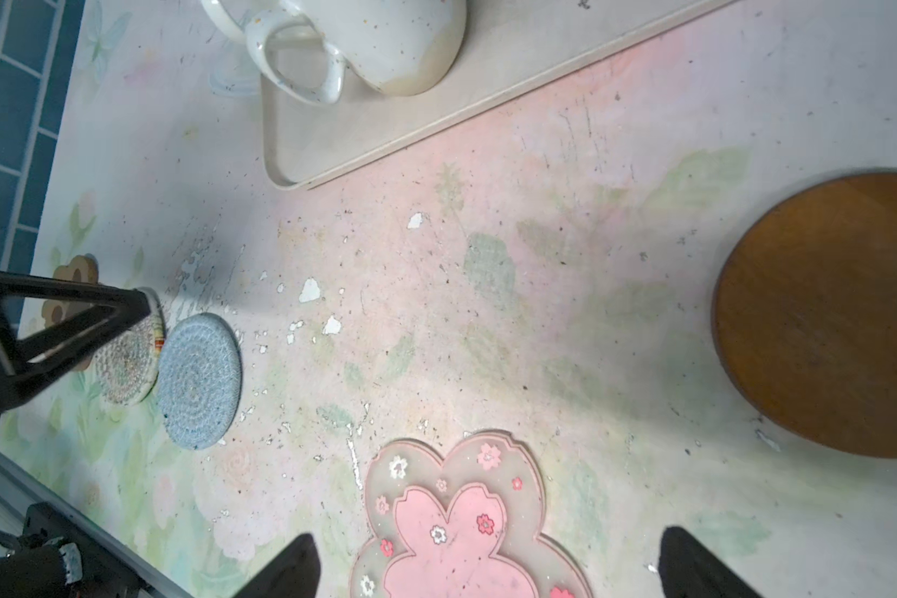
gap between jaw tips and the pink coaster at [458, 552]?
Answer:
14.0 centimeters
Give the up/down error between the gripper's forward axis and the brown disc, measured in the wrist camera view.
Answer:
2.8 centimeters up
Compute the distance along the gripper's forward axis from the finger tips to the brown disc.
Answer:
7.6 centimeters
